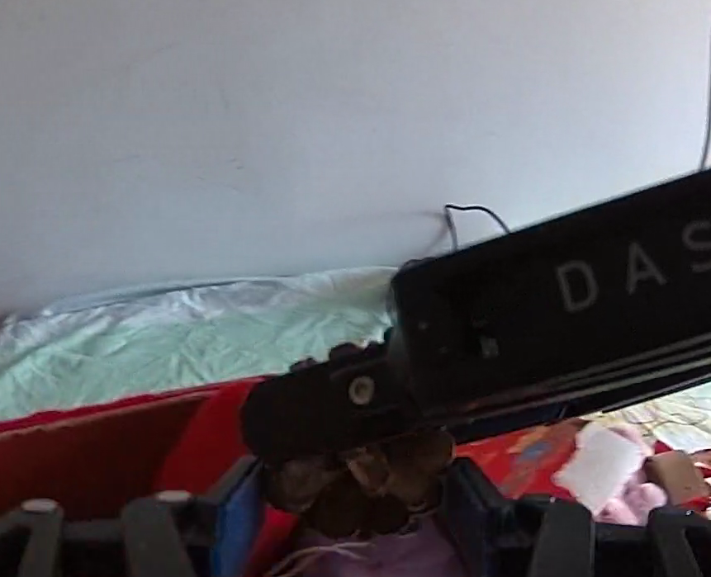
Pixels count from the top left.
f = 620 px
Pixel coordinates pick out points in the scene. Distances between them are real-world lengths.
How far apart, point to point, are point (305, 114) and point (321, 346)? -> Taking depth into account, point (305, 114) and point (321, 346) are 242 mm apart.
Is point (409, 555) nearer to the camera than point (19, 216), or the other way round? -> Measured from the camera, the closer of point (19, 216) and point (409, 555) is point (409, 555).
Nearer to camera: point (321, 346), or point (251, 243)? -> Out of point (321, 346) and point (251, 243), closest to the camera is point (321, 346).
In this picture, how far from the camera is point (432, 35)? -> Point (432, 35) has a depth from the camera of 618 mm.
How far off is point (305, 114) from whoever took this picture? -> The scene depth at point (305, 114) is 626 mm.
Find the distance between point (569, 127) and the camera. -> Judging by eye, point (569, 127) is 702 mm from the camera.
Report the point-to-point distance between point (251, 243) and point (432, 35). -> In the real scene, point (251, 243) and point (432, 35) are separated by 301 mm, point to point.
